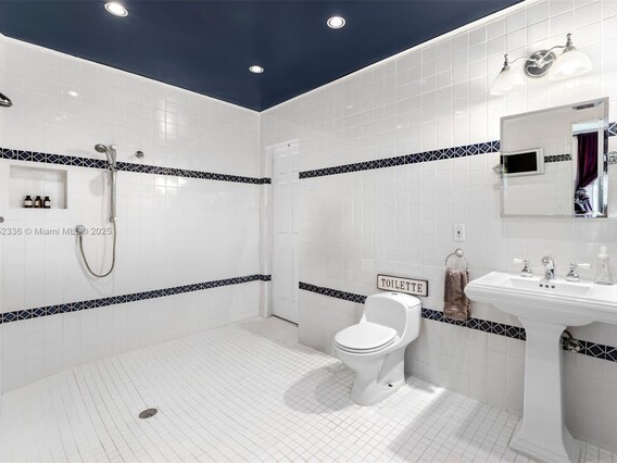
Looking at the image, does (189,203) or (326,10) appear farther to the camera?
(189,203)

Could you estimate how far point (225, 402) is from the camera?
2.19 m

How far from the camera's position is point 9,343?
2.40 metres

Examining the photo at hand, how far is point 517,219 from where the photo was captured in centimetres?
193

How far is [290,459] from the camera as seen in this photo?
1663 millimetres

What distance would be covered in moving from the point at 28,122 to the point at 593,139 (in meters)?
3.81

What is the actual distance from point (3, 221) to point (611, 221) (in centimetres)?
386

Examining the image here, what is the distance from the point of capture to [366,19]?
81.5 inches

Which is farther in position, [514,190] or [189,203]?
[189,203]

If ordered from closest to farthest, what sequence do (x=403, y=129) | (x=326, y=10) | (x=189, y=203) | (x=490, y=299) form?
(x=490, y=299) → (x=326, y=10) → (x=403, y=129) → (x=189, y=203)

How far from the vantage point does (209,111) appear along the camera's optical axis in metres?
3.53

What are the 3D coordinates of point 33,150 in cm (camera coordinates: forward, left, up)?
(250, 212, 62)

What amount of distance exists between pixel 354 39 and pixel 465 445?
2.72 meters

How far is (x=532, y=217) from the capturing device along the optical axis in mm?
1872

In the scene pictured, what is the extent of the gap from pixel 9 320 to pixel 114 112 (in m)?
1.85

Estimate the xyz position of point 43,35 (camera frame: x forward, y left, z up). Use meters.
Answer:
(2.37, 1.93, 1.43)

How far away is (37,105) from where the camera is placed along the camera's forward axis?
2525 mm

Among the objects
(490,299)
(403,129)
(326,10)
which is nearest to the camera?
(490,299)

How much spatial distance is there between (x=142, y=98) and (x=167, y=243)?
142 centimetres

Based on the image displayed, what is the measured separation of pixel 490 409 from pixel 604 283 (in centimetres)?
105

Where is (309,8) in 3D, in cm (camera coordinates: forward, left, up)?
(200, -1, 142)

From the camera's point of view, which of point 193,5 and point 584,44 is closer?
point 584,44

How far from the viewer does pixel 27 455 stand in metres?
1.70
